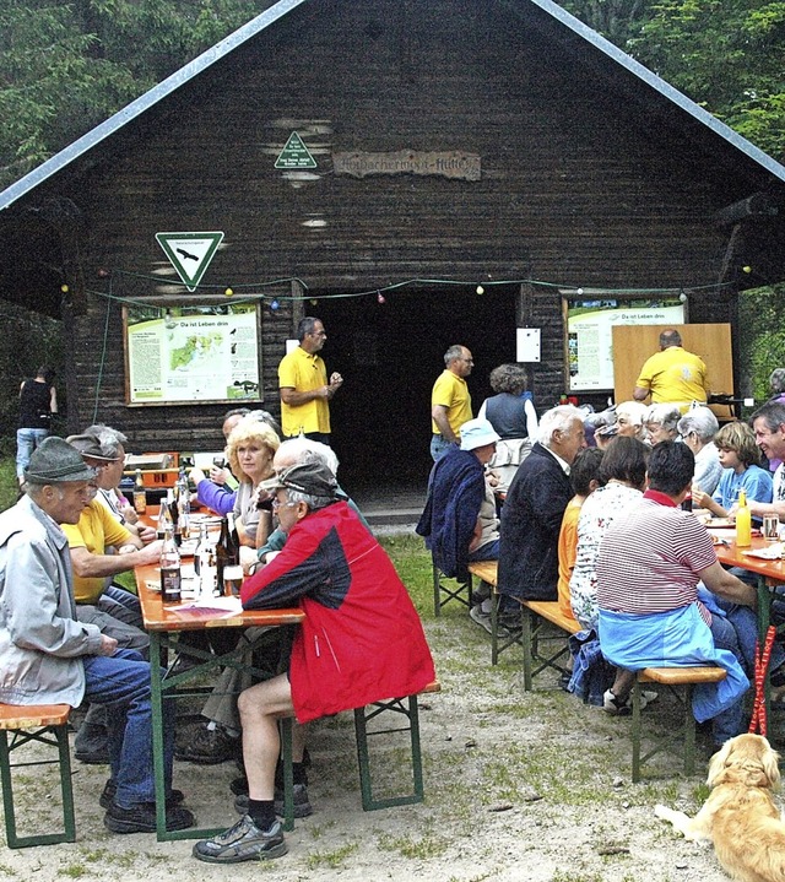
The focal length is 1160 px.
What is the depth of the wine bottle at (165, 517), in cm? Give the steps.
Endpoints: (165, 497), (164, 539)
True span ≈ 23.0 cm
Apparent span = √((165 − 164)² + (539 − 497)²) = 42 px
Distance = focal length × true span / apparent span = 1160 × 23.0 / 42 = 635.2 cm
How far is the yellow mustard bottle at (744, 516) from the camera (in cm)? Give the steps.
Endpoints: (743, 491), (743, 547)
True span ≈ 27.6 cm
Apparent span = 547 − 491 = 56 px
Distance = focal length × true span / apparent span = 1160 × 27.6 / 56 = 571.7 cm
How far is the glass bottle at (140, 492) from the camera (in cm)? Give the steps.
Endpoints: (138, 470), (140, 514)
True span ≈ 30.9 cm
Apparent span = √((140 − 138)² + (514 − 470)²) = 44 px
Distance = focal length × true span / apparent span = 1160 × 30.9 / 44 = 814.6 cm
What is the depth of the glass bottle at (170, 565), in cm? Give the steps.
Endpoints: (167, 528), (170, 602)
True span ≈ 29.5 cm
Apparent span = √((170 − 167)² + (602 − 528)²) = 74 px
Distance = focal length × true span / apparent span = 1160 × 29.5 / 74 = 462.4 cm
